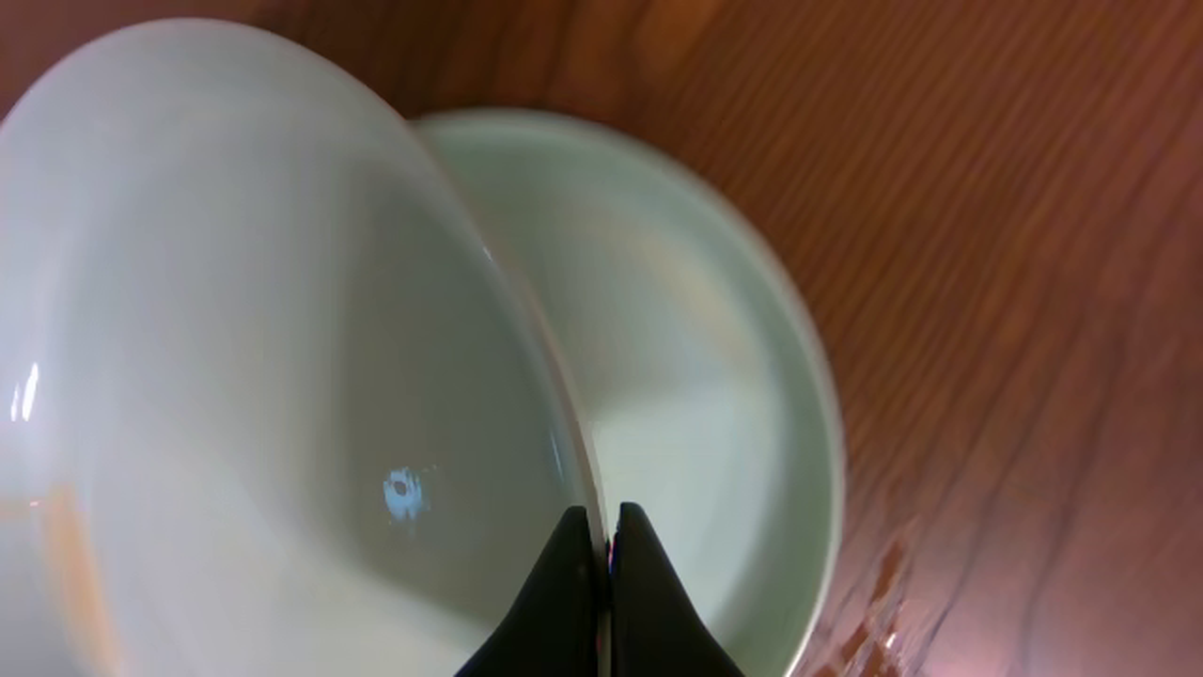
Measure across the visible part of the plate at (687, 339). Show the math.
Actual size ≈ 15.7 cm
Opposite edges: (561, 117), (812, 624)
Apparent size = √((812 - 561)² + (624 - 117)²) = 566 px
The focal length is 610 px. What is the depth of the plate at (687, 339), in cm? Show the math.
Distance = focal length · actual size / apparent size = 610 · 15.7 / 566 = 16.9 cm
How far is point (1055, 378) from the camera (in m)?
0.16
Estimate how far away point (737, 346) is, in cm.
17.1
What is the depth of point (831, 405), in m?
0.17
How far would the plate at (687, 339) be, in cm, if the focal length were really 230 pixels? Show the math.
Distance = focal length · actual size / apparent size = 230 · 15.7 / 566 = 6.4 cm
